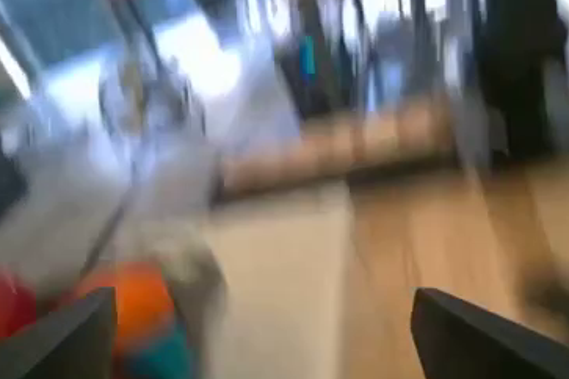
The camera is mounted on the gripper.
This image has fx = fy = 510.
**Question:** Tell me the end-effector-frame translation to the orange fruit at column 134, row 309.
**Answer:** Left 51 millimeters, then down 55 millimeters, then forward 98 millimeters.

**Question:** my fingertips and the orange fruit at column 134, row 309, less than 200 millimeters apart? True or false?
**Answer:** True.

